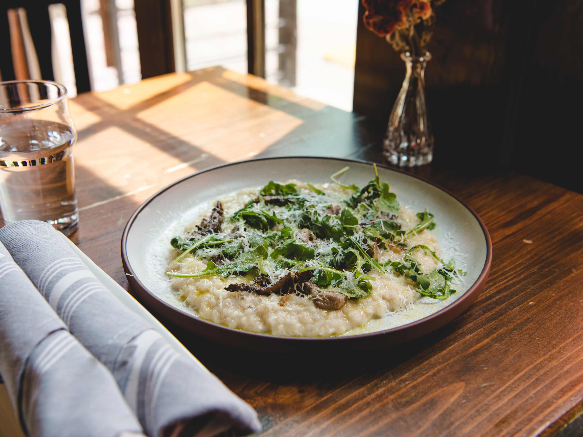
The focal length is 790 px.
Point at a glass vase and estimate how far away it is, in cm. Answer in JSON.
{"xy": [410, 118], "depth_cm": 83.9}
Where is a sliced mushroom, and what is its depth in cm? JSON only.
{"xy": [277, 287], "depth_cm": 58.5}
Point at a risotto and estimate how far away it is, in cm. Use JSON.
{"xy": [306, 257], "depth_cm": 61.7}
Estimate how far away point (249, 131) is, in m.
0.945
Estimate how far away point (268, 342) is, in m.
0.527
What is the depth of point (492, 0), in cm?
84.2
